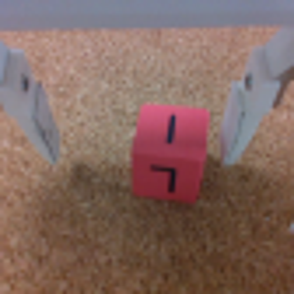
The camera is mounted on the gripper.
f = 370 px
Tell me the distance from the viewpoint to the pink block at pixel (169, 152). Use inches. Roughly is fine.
About 6 inches.
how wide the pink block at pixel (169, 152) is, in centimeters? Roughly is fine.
It's about 3 centimeters across.
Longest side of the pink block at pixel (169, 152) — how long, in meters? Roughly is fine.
Roughly 0.05 meters at its longest.
